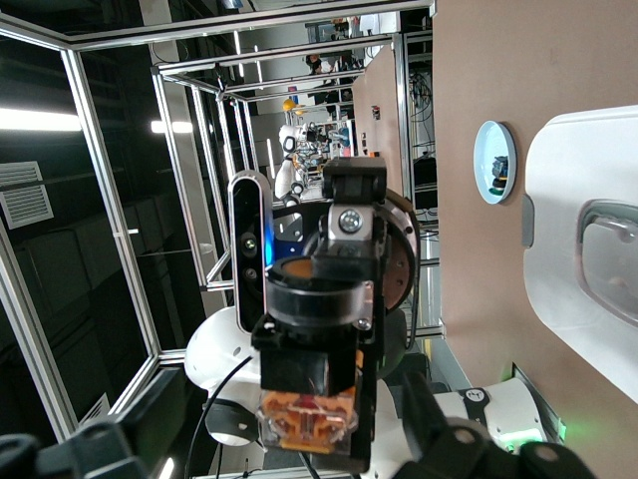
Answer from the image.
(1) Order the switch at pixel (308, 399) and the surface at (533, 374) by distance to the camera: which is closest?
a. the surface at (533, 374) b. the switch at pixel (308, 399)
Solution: b
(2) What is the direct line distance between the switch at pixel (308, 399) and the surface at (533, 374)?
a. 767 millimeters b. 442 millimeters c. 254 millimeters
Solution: a
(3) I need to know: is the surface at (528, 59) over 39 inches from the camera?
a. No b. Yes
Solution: a
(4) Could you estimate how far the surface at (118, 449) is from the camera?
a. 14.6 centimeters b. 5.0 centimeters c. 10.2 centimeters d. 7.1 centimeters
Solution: c
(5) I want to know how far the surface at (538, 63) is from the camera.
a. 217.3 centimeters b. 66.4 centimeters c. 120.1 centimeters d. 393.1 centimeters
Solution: b
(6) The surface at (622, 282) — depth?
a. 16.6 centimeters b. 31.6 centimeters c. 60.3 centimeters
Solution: b
